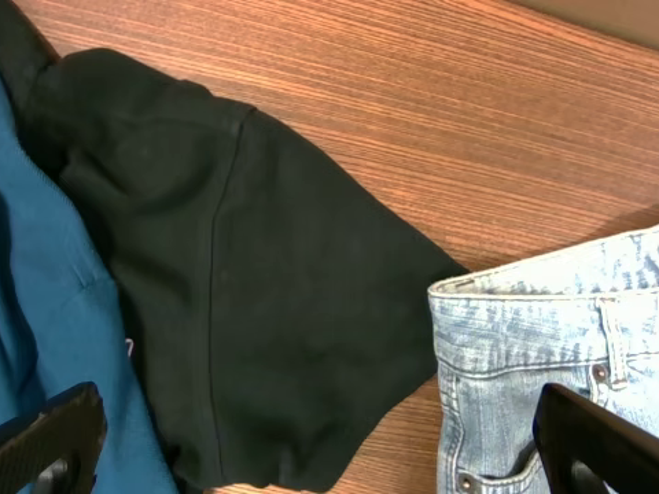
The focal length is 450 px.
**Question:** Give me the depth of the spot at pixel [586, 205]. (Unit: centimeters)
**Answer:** 27.3 cm

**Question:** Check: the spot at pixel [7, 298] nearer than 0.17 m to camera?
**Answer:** nope

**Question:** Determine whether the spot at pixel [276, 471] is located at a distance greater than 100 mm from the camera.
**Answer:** yep

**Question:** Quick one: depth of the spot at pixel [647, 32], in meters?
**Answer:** 0.274 m

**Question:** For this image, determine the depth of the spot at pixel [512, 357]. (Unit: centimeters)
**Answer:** 24.1 cm

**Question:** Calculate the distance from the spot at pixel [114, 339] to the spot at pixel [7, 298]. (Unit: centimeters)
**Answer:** 5.6 cm

